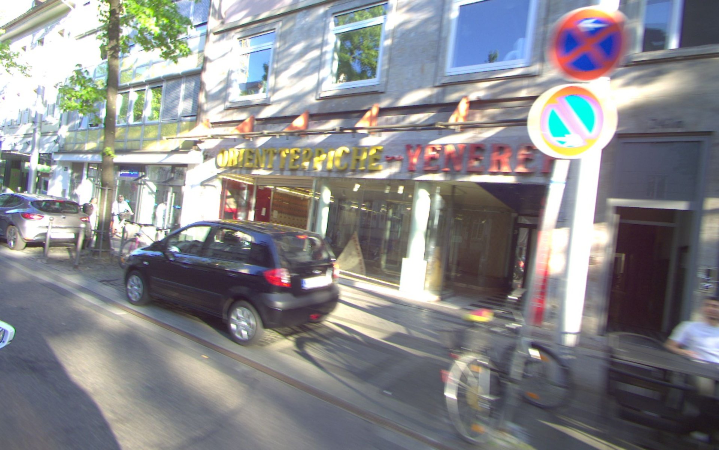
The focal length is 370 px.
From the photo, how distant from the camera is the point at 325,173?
10.3 m

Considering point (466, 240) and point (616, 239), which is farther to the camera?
point (466, 240)

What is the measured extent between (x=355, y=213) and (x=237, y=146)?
9.19 m

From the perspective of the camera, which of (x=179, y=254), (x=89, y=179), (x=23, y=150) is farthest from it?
(x=23, y=150)

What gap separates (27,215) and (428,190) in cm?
1017

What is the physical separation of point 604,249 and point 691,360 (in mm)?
3440

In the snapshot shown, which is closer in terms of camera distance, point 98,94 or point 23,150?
point 98,94

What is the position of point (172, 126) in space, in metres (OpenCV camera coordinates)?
(-7.37, -4.07, 14.42)

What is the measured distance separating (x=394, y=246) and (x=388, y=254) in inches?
15.1

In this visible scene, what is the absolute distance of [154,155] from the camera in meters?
14.5

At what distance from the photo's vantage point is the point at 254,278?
176 inches

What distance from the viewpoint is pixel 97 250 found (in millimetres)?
8813

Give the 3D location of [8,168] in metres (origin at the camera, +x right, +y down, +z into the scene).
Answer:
(-23.49, -4.28, 24.64)

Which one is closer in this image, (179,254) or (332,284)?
(332,284)

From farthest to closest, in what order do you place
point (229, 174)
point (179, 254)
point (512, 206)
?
point (229, 174) → point (512, 206) → point (179, 254)

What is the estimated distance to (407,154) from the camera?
29.3ft

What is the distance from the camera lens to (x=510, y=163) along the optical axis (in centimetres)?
768

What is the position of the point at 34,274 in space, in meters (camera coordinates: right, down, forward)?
(-6.31, 0.74, 7.14)

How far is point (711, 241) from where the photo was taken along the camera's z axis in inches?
237

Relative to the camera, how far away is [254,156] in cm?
1182

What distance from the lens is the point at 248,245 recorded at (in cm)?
481

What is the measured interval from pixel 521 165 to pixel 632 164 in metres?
1.86

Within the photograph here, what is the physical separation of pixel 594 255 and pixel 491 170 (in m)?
2.48
